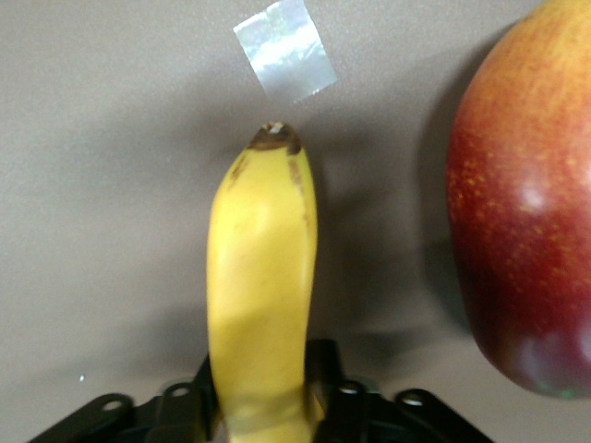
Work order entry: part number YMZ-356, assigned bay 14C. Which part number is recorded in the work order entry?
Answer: YMZ-356
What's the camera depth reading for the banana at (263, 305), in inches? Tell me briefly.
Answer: 4.1in, roughly.
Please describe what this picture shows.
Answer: The picture shows a yellow banana between the black jaws of a gripper, with a red and yellow fruit to the right and a small shiny clear or silvery piece resembling tape on a grey surface.
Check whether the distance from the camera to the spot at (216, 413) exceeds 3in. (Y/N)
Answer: Y
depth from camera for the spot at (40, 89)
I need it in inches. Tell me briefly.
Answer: That's 4.7in.
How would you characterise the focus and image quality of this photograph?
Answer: The image is somewhat soft and grainy, although the main objects remain clearly recognisable.
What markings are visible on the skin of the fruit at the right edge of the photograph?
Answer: Its skin bears many small, pale yellowish speckles.
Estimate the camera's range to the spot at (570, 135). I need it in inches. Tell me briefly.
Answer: Approximately 3.1in.
